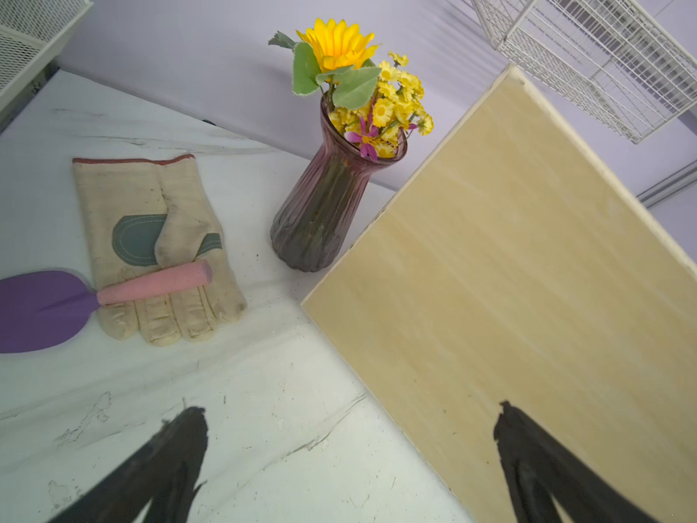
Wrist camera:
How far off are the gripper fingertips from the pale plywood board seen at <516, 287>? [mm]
153 mm
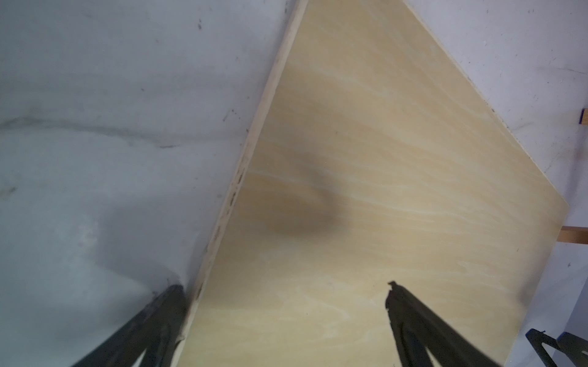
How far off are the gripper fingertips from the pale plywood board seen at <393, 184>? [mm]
92 mm
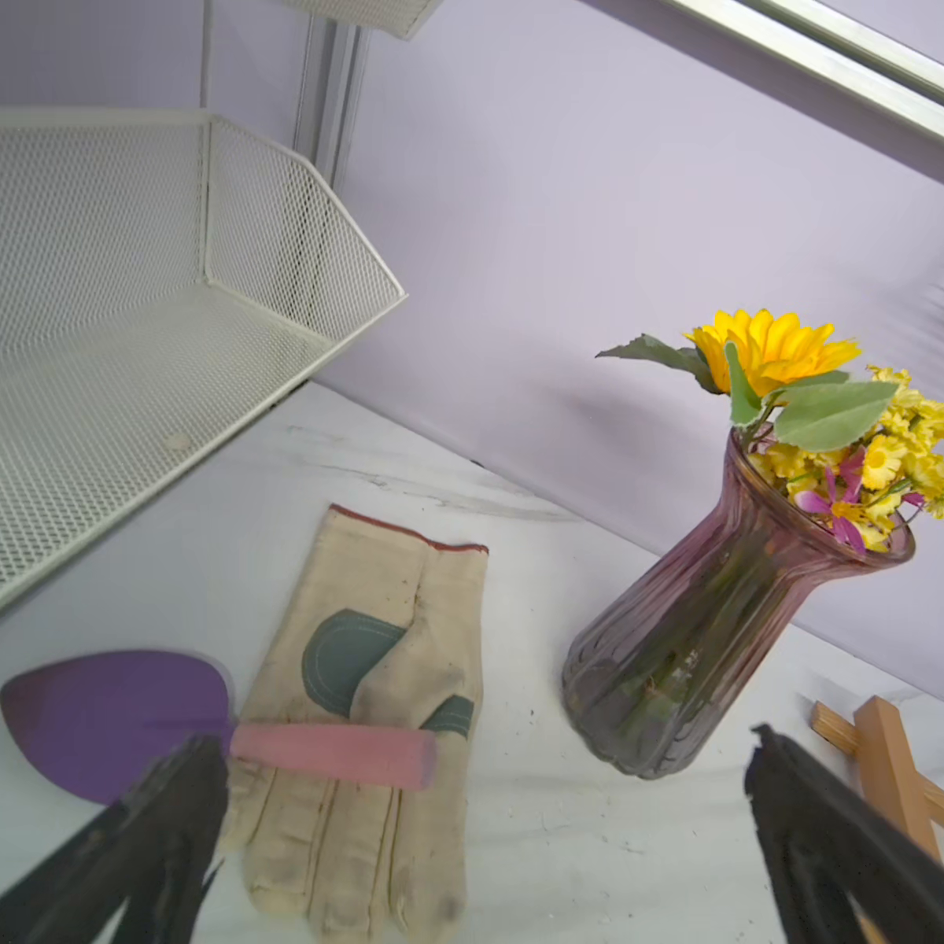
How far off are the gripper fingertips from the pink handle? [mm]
207 mm
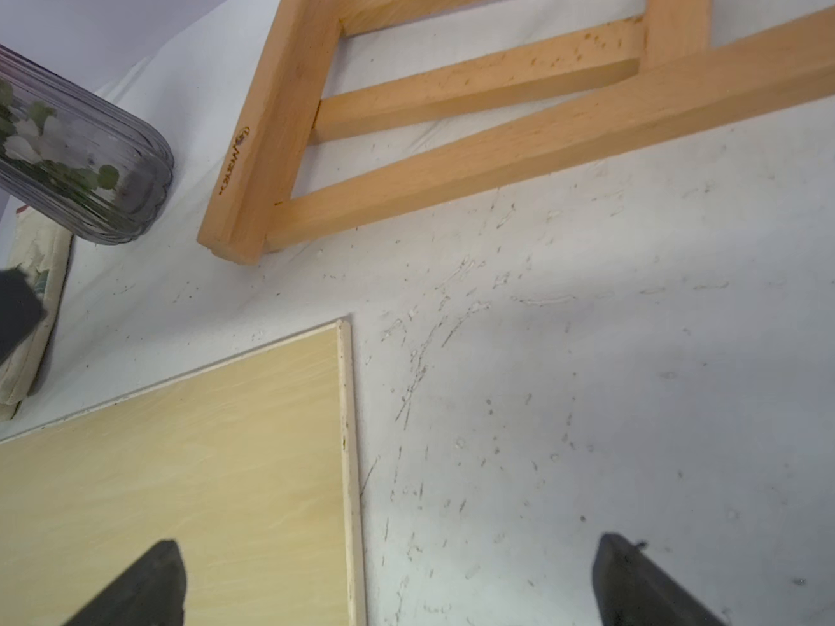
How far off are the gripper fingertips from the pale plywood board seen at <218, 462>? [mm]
164 mm
